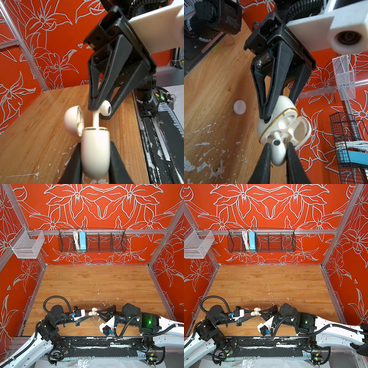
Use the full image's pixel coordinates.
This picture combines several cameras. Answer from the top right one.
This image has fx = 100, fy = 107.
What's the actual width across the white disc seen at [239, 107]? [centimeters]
Roughly 4.5 centimeters.
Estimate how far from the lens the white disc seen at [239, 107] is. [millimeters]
Roughly 370 millimeters.
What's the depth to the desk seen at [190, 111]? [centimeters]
Roughly 25.8 centimeters.
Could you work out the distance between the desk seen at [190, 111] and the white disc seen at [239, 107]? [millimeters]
Roughly 138 millimeters.
